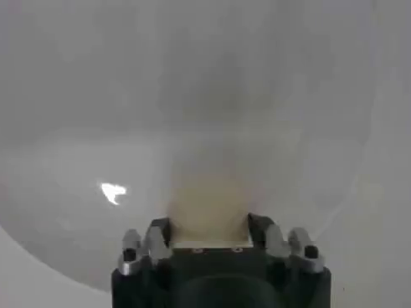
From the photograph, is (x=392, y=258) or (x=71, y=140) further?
(x=392, y=258)

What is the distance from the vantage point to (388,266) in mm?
270

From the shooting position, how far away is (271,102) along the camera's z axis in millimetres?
222

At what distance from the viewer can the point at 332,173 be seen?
24.1cm

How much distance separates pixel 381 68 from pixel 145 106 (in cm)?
20.0

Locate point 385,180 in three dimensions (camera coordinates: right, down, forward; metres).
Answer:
(0.165, 0.024, 0.252)

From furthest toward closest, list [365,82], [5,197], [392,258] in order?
[392,258] > [365,82] > [5,197]

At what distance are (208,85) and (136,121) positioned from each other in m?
0.062

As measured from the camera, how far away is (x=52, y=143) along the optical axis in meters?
0.202

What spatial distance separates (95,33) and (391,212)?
0.978 ft

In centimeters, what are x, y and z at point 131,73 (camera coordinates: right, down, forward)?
(-5.5, -5.9, 20.2)

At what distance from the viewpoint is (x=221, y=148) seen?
0.223 m

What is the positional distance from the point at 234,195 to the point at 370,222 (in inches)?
5.43

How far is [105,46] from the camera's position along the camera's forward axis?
0.640 ft

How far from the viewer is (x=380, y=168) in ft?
0.817

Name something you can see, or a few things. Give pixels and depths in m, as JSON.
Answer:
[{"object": "plate", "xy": [54, 126], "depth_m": 0.200}, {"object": "cream baozi", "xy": [208, 196], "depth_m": 0.225}]

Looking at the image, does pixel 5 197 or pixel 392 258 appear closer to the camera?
pixel 5 197

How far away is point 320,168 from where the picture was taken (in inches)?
9.39
